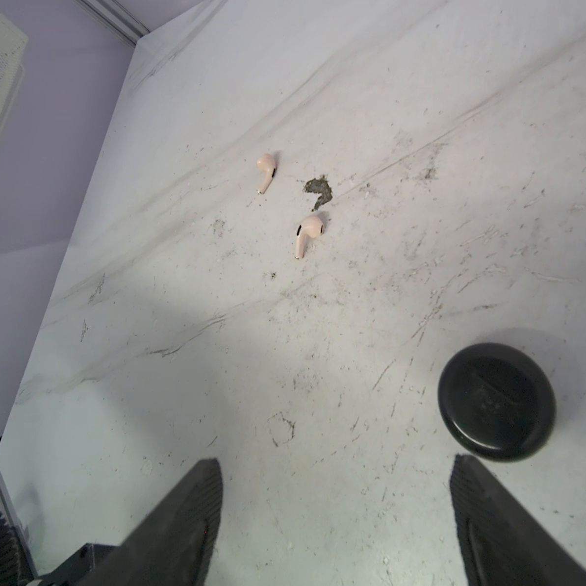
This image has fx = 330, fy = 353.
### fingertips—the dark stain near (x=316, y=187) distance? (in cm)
21.1 centimetres

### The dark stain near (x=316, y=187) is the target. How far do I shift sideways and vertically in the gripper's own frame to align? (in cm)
left 1.5 centimetres and up 3.7 centimetres

